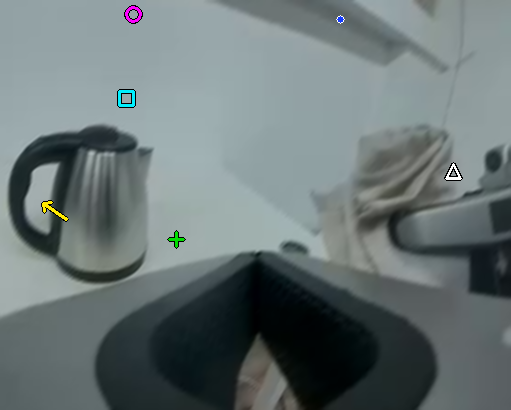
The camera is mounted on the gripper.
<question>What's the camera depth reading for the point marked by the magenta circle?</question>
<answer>Approximately 591 millimeters</answer>
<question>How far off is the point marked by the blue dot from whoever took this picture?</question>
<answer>Approximately 960 millimeters</answer>
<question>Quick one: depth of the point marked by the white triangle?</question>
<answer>Approximately 147 millimeters</answer>
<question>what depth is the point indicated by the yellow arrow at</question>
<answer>Approximately 527 millimeters</answer>
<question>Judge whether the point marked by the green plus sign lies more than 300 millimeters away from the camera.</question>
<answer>Yes</answer>
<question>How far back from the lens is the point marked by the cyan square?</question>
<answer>Approximately 706 millimeters</answer>
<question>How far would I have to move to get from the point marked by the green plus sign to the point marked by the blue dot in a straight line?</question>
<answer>Approximately 1063 millimeters</answer>
